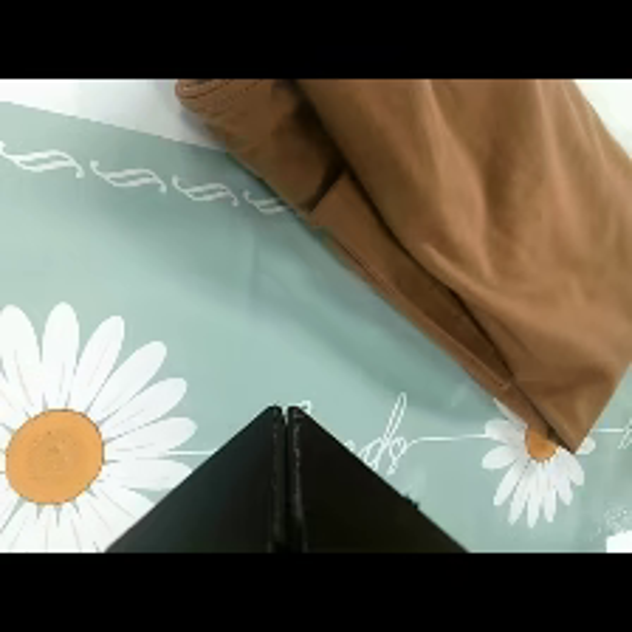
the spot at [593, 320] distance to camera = 40.9 cm
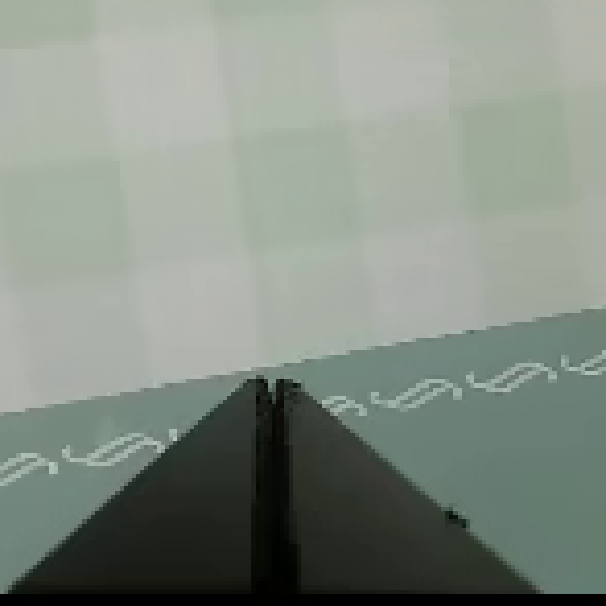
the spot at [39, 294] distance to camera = 32.3 cm
